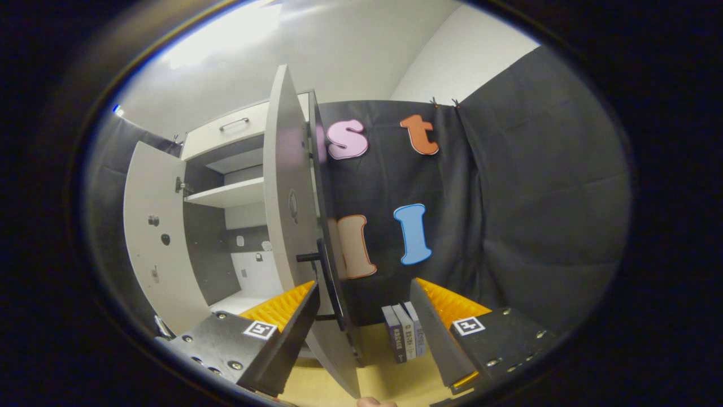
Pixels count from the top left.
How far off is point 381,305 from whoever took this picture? Point 381,305 has a depth from the camera of 69.3 cm.
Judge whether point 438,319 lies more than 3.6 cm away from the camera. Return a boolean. true
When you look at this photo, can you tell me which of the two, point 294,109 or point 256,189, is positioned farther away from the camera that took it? Between point 256,189 and point 294,109, the one that lies farther from the camera is point 256,189.
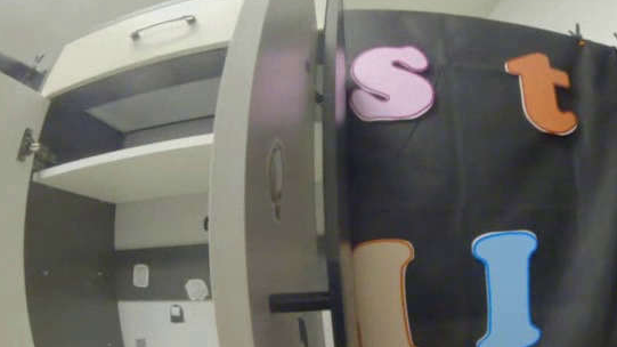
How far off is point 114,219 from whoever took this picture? Point 114,219 has a depth from the camera of 77.4 cm.
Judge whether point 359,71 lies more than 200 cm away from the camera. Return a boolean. false
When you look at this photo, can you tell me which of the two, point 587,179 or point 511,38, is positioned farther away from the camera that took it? Between point 511,38 and point 587,179, the one that lies farther from the camera is point 511,38.
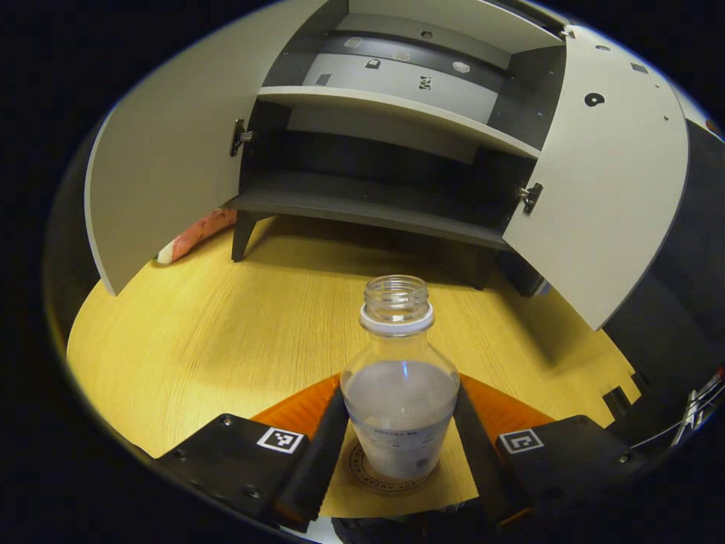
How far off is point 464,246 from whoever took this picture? Point 464,246 has a depth from the camera of 45.0 cm.
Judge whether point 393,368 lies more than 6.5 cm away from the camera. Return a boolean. true
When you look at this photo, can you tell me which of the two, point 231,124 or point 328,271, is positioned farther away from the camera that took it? Between point 328,271 and point 231,124, the one that lies farther from the camera is point 328,271.
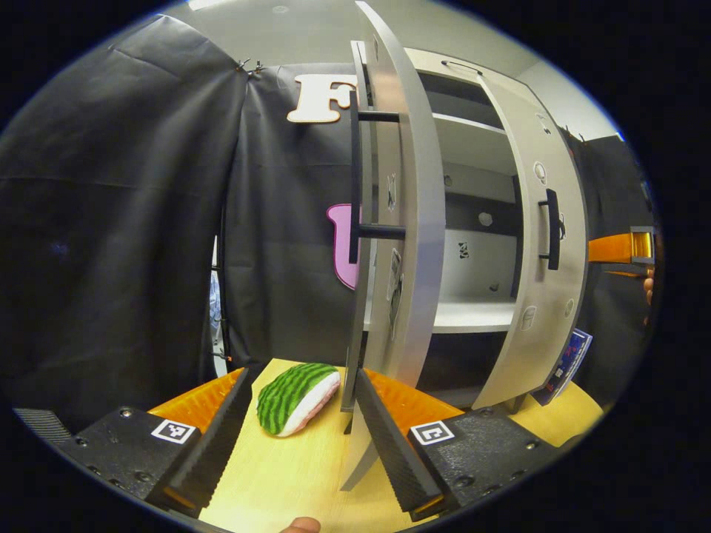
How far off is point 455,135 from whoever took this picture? Point 455,135 has a depth from the camera of 44.0 cm.
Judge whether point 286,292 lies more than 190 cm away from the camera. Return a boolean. false
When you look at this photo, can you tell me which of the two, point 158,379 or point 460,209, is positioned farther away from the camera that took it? Between point 460,209 and point 158,379, the one that lies farther from the camera is point 460,209.
